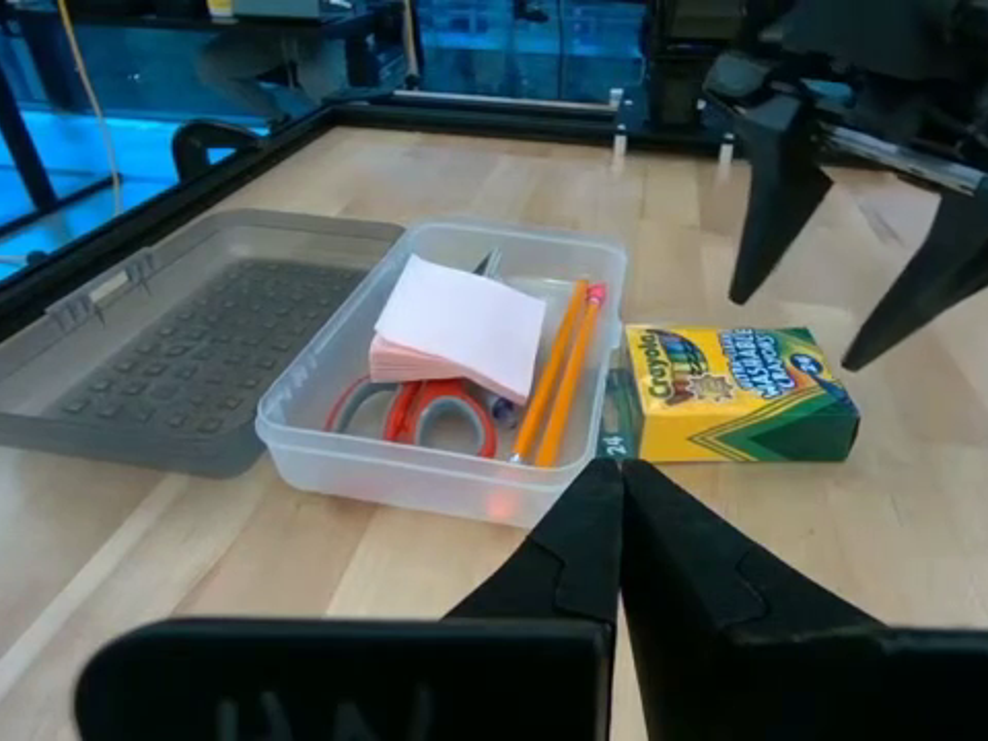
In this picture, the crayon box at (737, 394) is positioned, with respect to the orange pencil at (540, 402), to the right.
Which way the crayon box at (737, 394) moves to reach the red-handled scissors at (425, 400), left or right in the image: left.
